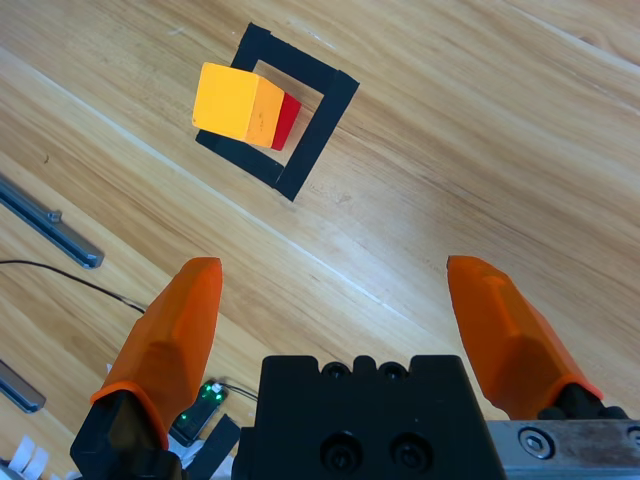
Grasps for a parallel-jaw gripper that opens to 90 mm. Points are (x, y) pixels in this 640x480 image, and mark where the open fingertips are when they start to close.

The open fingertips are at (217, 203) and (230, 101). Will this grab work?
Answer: No

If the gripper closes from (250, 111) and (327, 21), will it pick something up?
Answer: No

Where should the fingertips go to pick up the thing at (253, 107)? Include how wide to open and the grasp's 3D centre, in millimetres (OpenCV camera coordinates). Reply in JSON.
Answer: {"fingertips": [[243, 171], [255, 49]], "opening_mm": 78, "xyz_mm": [-47, -90, 259]}

